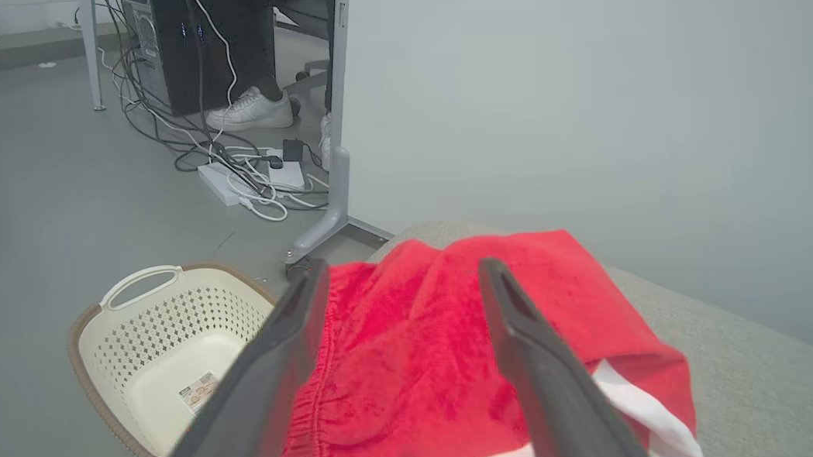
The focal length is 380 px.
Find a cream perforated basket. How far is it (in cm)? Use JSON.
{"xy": [83, 335], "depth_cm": 48.4}
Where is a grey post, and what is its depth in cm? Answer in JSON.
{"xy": [339, 141], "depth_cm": 80.8}
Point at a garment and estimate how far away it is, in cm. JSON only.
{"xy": [411, 383], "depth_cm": 16.7}
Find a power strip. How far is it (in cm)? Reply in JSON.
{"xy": [284, 176], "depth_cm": 112.9}
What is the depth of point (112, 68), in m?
1.477
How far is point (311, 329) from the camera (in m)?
0.082
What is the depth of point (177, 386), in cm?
59.1
